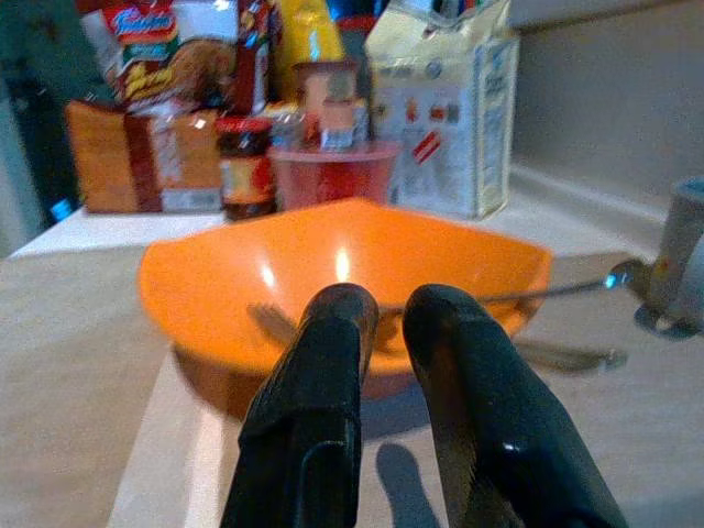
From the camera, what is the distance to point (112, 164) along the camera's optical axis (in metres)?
0.50

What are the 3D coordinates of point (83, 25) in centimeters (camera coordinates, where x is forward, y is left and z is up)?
(46.1, 28.5, 24.7)

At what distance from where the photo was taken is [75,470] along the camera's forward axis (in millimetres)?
177

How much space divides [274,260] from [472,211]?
283 mm

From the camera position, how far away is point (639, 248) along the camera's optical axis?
1.288 feet

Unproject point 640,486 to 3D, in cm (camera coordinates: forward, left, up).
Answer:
(16.9, -11.0, -8.6)

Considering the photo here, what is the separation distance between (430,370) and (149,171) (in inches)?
19.68

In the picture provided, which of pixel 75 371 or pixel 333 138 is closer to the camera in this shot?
pixel 75 371

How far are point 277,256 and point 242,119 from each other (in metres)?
0.26

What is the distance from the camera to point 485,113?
1.516ft

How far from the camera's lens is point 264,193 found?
1.590 feet

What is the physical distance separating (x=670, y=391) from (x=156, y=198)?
0.51 metres

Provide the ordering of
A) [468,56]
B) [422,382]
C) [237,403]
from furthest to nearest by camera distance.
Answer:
[468,56] > [237,403] > [422,382]

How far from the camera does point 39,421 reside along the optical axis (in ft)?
0.67

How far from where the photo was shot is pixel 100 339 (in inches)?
10.56

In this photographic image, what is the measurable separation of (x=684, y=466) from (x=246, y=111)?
48.5 centimetres

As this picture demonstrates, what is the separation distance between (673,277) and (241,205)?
1.284 ft

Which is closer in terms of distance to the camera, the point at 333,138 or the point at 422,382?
the point at 422,382

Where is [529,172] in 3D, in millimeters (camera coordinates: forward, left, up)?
(571, -225, 116)

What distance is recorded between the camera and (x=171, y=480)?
173mm

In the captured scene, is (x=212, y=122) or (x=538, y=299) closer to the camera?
(x=538, y=299)

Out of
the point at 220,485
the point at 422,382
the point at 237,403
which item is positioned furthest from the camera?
the point at 237,403

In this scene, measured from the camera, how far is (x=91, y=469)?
0.583 feet
